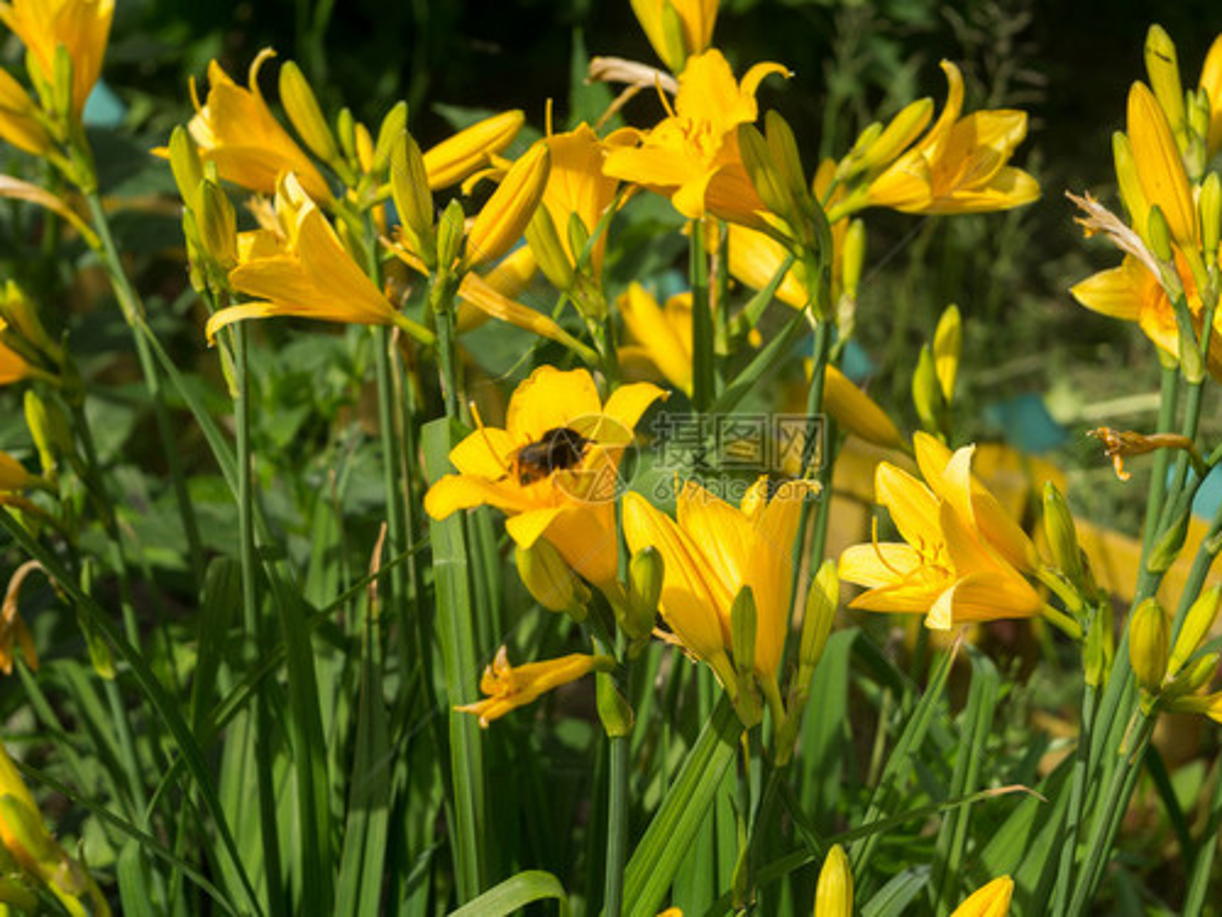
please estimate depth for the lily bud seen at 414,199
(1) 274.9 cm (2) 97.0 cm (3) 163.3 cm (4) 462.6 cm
2
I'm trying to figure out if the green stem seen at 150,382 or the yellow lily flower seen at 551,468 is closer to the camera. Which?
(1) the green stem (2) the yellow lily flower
2
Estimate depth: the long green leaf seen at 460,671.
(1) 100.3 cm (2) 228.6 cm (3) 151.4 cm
1
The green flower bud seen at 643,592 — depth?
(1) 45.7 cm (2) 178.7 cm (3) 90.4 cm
3
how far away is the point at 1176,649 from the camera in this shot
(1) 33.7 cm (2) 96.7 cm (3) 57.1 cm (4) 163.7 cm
2
